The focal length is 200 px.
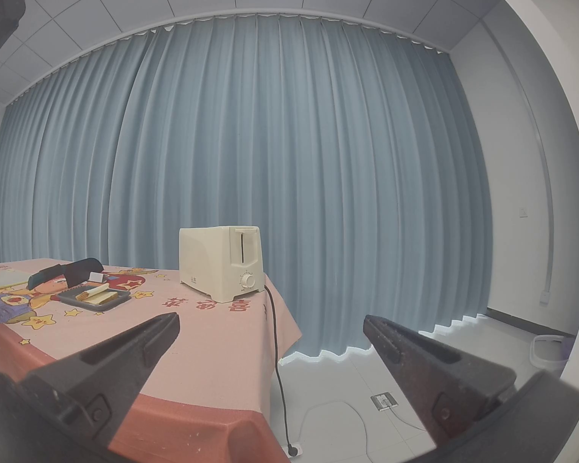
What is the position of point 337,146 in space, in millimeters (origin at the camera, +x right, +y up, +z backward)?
(336, 573, -1259)

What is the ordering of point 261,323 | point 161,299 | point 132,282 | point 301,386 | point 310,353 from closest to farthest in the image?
point 261,323
point 161,299
point 132,282
point 301,386
point 310,353

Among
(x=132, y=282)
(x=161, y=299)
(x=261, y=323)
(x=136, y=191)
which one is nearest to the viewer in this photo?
(x=261, y=323)

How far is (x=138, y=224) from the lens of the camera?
1099 mm

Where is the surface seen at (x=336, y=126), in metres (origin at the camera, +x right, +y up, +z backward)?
(0.340, 0.721, -1.250)

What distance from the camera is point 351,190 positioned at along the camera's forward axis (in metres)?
1.266

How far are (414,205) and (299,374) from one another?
1.387 metres

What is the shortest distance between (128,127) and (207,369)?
1.678 meters

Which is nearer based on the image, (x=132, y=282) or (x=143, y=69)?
(x=132, y=282)

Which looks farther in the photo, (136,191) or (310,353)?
(310,353)

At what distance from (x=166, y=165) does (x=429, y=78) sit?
7.894 ft

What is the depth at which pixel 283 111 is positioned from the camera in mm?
1203

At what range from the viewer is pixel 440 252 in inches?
52.37

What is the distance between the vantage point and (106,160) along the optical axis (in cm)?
104.1

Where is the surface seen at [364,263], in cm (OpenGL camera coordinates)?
(50.6, -21.3, -128.1)

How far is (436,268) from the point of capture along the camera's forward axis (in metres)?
1.332

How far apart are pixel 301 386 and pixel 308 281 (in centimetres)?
63.8

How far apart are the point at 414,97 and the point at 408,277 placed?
1.465 metres

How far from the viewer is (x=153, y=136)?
3.653ft

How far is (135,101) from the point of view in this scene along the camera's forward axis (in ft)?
3.480

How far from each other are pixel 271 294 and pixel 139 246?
1.142 metres

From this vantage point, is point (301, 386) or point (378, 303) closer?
point (301, 386)

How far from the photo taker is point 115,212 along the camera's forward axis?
3.460 ft
